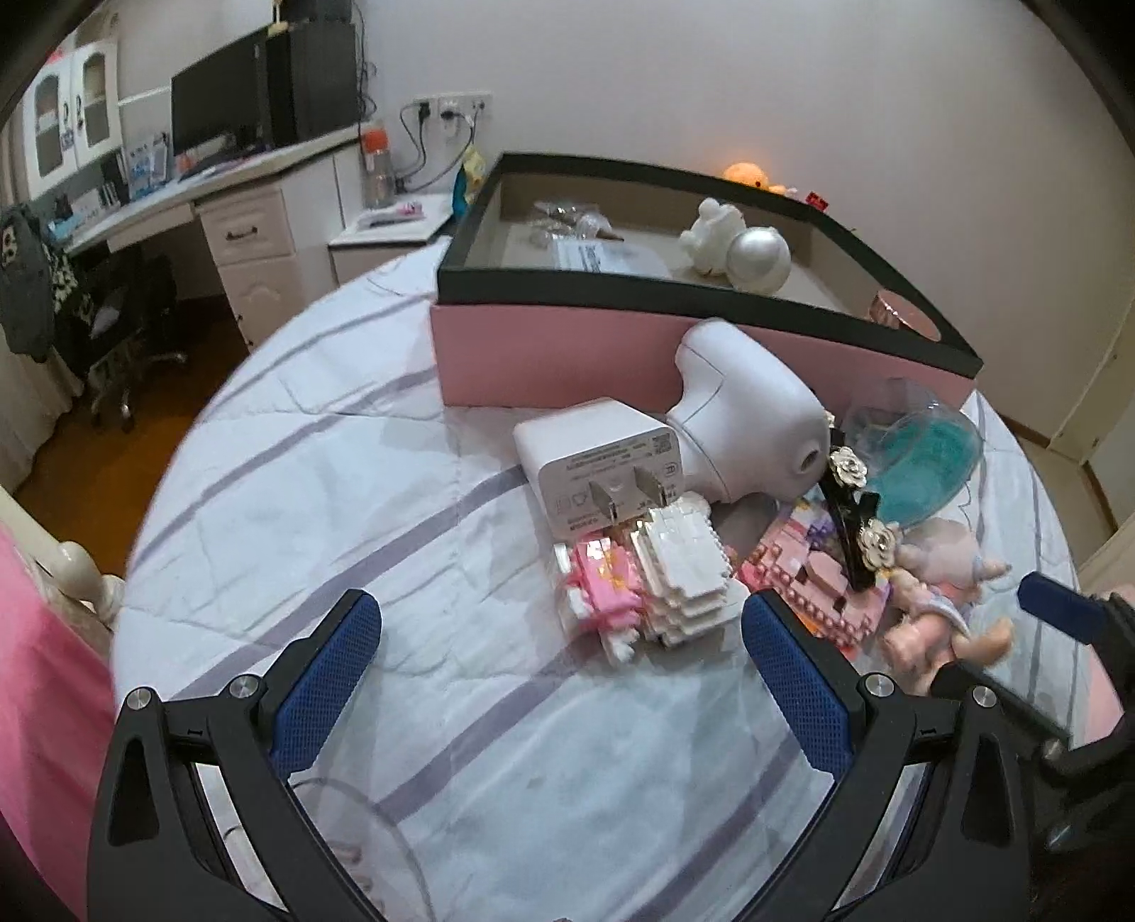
**Question:** Swinging the camera left or right would put the silver ball closer to the centre of view. Which is it?
**Answer:** Right.

**Question:** When painting this scene from back to front, would the silver ball be painted before the white charger?
**Answer:** Yes.

**Question:** To focus on the white charger instead of the silver ball, should a photographer set the lens nearer or farther?
**Answer:** Nearer.

